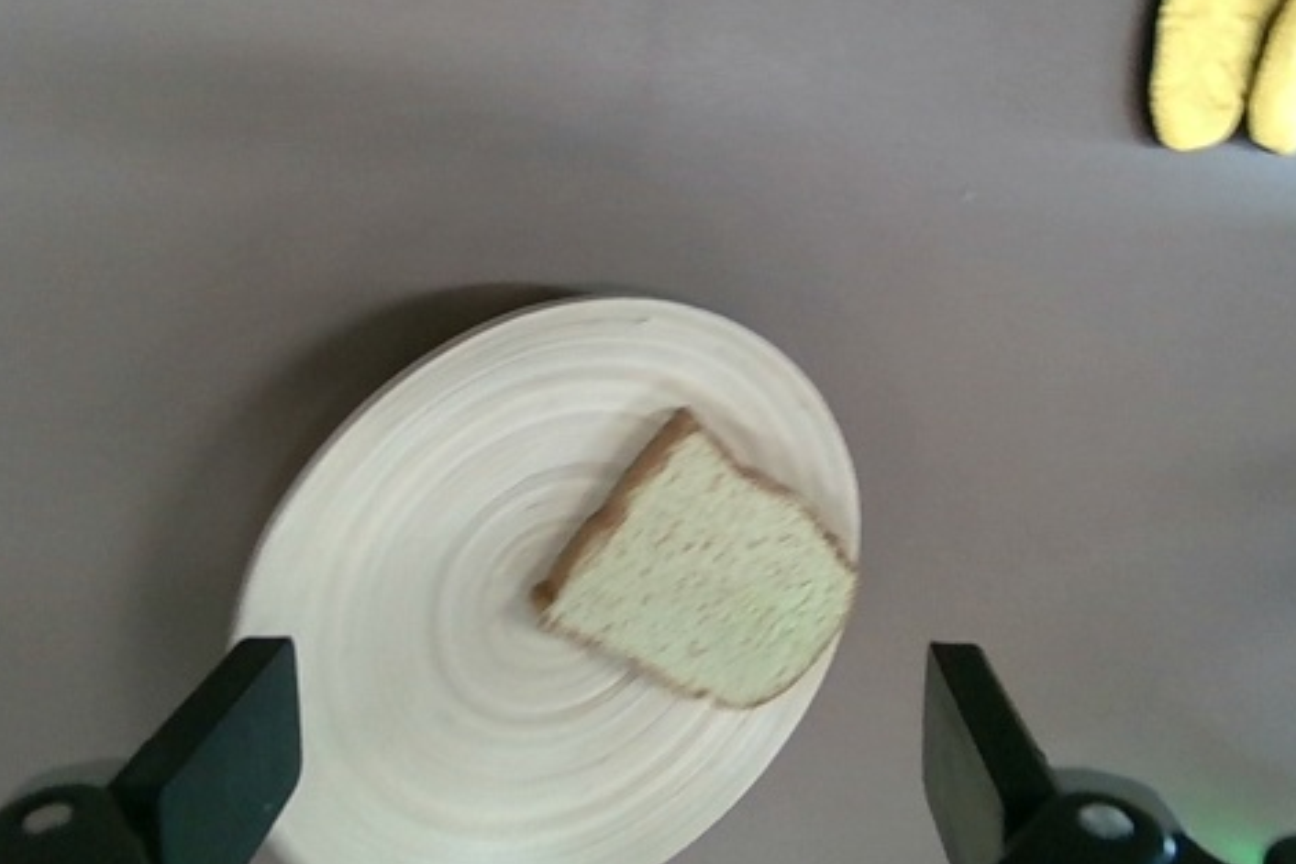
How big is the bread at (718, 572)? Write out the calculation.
Physical size ≈ 11.4 cm
Edges: (639, 674), (785, 488)
Size in pixels = √((785 − 639)² + (674 − 488)²) = 236 px
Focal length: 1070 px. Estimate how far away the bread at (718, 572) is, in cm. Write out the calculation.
Depth = focal length × physical size / size in pixels = 1070 × 11.4 / 236 = 51.7 cm
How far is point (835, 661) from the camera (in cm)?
62.9
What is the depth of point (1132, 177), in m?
0.666
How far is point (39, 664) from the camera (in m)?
0.400
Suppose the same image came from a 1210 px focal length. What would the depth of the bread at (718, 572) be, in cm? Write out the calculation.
Depth = focal length × physical size / size in pixels = 1210 × 11.4 / 236 = 58.4 cm
